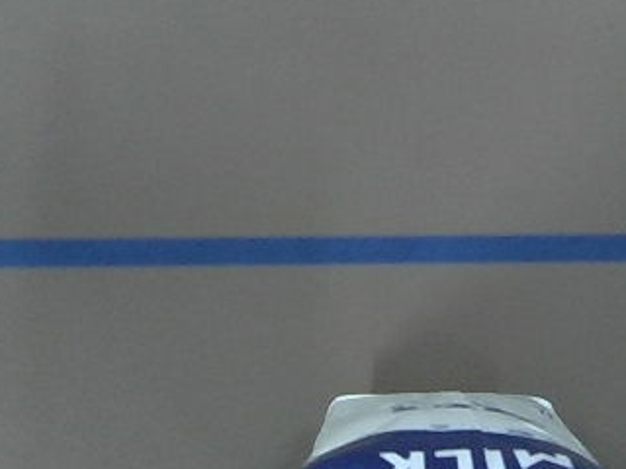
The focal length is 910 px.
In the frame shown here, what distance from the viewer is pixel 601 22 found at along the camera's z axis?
326 mm

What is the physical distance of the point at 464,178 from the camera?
1.074 ft

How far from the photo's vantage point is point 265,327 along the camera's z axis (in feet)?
1.086

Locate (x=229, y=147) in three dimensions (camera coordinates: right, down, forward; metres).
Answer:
(-0.030, -0.032, 0.335)

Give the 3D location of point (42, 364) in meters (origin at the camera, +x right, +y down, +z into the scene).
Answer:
(-0.094, 0.045, 0.336)

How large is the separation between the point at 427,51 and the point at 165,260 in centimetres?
12.1

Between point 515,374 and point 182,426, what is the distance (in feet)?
0.391

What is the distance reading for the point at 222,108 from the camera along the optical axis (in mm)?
336

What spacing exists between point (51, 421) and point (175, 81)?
12.8 centimetres

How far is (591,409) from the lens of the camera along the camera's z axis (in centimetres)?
32.0

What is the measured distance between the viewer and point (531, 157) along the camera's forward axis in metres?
0.326

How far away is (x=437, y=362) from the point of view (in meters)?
0.326

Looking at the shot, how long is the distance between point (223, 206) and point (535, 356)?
0.408 ft

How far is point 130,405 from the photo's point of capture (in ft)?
1.094

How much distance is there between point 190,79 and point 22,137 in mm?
63

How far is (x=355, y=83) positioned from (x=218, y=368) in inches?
4.48

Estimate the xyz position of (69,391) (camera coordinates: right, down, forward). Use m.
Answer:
(-0.084, 0.055, 0.335)

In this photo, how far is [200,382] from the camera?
332mm
